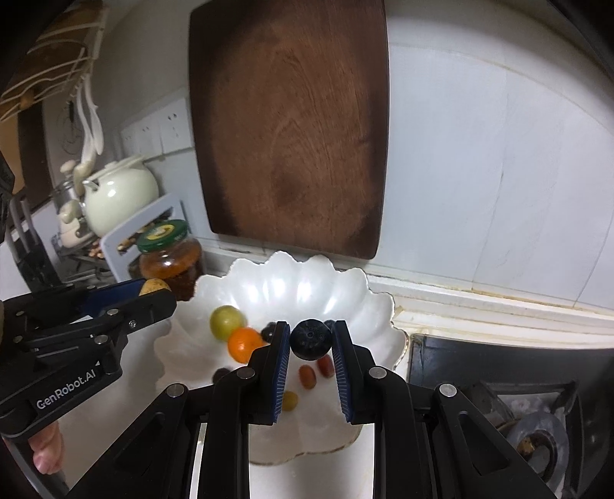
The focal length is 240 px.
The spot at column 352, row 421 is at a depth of 6.7 cm.
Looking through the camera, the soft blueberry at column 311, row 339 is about 11.6 cm away.
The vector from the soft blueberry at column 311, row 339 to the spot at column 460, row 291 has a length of 29.1 cm.
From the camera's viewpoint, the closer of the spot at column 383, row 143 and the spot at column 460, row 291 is the spot at column 383, row 143.
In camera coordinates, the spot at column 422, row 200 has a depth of 25.9 cm.
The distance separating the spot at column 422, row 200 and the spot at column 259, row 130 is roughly 21.6 cm.
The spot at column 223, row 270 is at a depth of 43.7 cm.
